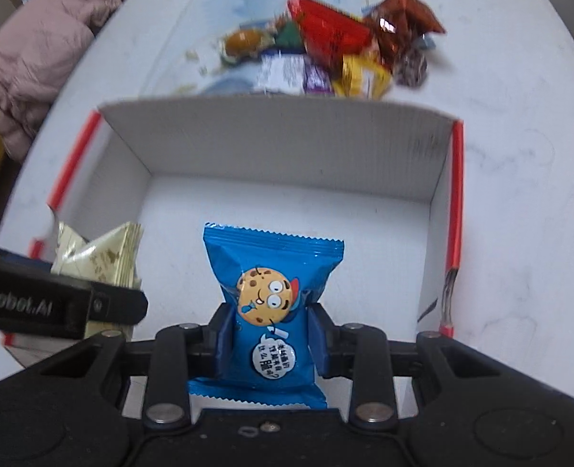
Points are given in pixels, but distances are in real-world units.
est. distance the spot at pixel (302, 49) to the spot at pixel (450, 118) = 0.245 m
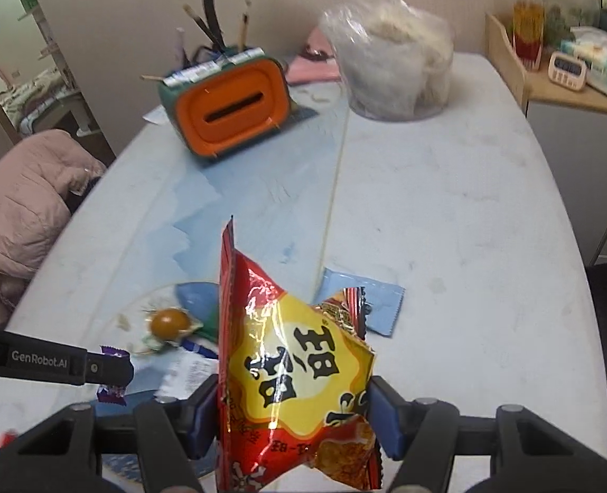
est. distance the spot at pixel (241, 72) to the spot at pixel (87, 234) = 0.363 m
